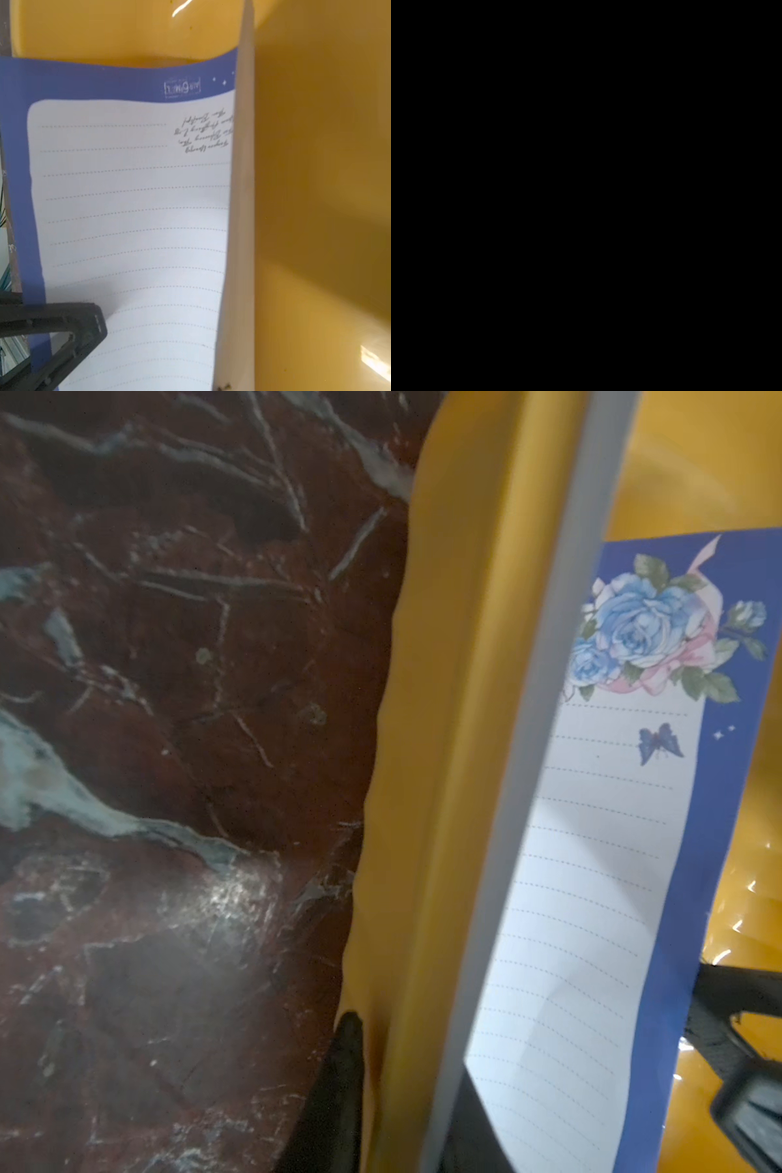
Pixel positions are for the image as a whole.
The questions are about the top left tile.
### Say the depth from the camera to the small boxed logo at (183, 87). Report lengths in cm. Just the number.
15.1

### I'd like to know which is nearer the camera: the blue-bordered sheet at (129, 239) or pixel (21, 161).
pixel (21, 161)

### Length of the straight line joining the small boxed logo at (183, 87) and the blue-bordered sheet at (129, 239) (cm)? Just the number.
6.9

